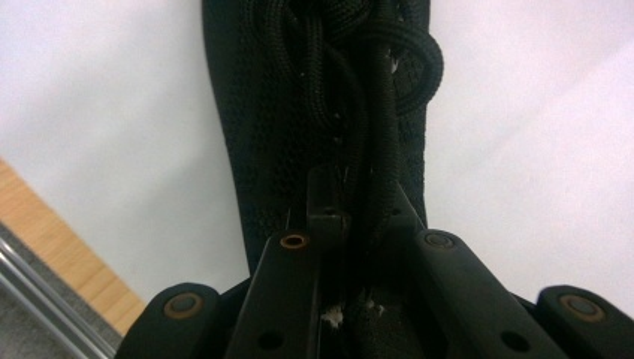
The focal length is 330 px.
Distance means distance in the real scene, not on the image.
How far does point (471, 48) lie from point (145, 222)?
0.621 feet

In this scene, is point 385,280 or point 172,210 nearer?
point 385,280

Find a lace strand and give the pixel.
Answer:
[379, 180]

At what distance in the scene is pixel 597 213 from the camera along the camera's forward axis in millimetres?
175

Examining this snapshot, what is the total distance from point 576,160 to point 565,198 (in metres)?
0.020

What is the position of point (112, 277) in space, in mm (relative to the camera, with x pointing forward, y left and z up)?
(175, 111, -53)

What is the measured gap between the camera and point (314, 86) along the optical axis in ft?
0.307

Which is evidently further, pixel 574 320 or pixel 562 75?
pixel 562 75

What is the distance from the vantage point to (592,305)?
0.057 m

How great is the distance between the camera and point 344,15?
0.090m

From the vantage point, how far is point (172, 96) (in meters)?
0.161

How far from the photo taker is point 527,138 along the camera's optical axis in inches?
6.63

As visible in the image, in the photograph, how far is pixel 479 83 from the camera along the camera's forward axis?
16.4cm

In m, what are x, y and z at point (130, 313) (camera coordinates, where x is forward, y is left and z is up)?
(0.178, 0.103, -0.074)

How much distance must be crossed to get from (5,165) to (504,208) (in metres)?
0.260

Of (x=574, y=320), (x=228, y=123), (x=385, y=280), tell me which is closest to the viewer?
(x=574, y=320)

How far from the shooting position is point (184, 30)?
0.514 ft

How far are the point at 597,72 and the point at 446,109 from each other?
0.079 m
